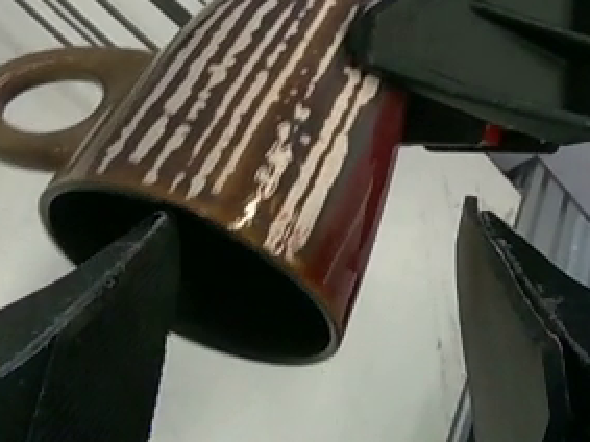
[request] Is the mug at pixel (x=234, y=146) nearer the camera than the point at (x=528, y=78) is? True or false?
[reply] True.
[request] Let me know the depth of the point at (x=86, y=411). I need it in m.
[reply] About 0.106 m.
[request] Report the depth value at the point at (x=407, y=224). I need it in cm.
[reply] About 59.4 cm.
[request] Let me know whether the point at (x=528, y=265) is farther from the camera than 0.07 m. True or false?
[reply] True.
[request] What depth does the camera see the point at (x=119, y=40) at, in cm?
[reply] About 48.3 cm.
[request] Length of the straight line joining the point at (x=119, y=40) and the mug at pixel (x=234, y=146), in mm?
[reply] About 365 mm.
